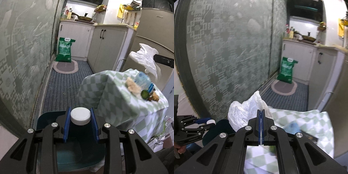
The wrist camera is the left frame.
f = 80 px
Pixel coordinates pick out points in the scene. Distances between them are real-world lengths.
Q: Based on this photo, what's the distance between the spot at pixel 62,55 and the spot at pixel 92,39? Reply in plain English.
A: That's roughly 578 mm.
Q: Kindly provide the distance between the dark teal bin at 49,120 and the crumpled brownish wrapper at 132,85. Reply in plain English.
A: 322 mm or so.
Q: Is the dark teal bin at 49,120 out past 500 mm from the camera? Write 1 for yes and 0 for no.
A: 0
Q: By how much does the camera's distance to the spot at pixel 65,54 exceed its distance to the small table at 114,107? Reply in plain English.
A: My estimate is 1013 mm.
